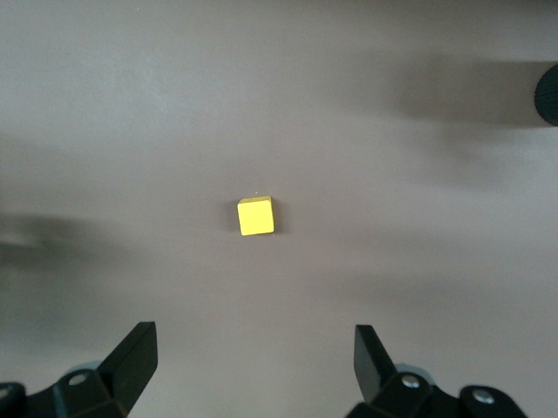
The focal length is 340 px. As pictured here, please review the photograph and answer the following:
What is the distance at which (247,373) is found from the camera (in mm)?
615

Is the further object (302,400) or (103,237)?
(302,400)

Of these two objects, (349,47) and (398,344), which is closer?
(349,47)

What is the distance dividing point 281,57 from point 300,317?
0.430 meters

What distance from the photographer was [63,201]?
1.849 feet

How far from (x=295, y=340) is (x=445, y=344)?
26.7cm

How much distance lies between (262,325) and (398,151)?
374 millimetres

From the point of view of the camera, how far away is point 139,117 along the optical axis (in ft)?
1.751

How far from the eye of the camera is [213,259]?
57.5 cm

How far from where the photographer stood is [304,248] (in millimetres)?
567

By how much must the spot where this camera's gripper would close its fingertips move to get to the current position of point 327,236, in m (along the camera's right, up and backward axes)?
(0.087, 0.016, -0.398)

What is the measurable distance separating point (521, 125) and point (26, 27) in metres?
0.778

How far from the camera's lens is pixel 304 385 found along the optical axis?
2.023ft

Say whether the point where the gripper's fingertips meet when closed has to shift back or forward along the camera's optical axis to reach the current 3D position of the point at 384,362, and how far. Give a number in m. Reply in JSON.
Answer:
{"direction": "back", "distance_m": 0.048}

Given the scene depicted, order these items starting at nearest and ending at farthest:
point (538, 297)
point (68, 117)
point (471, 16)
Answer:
point (471, 16)
point (68, 117)
point (538, 297)

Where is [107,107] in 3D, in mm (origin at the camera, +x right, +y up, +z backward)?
(-276, 164, -532)

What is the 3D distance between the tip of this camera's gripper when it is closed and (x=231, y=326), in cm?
46.4

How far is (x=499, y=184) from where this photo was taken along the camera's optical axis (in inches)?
21.14

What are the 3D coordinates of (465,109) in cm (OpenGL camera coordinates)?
(28.4, 15.6, -51.7)

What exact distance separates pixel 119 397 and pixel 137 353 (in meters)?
0.016

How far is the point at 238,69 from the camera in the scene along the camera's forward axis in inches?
20.29

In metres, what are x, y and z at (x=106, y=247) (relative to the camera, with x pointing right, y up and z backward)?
(-0.300, -0.064, -0.577)

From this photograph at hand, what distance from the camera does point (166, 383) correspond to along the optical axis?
62.5 cm

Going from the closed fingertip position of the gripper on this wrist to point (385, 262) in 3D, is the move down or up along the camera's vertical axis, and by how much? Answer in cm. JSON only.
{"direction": "down", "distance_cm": 2.8}

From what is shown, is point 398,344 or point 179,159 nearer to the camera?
point 179,159

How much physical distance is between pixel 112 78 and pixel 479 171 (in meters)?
0.598

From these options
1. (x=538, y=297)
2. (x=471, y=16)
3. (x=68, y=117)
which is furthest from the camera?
(x=538, y=297)
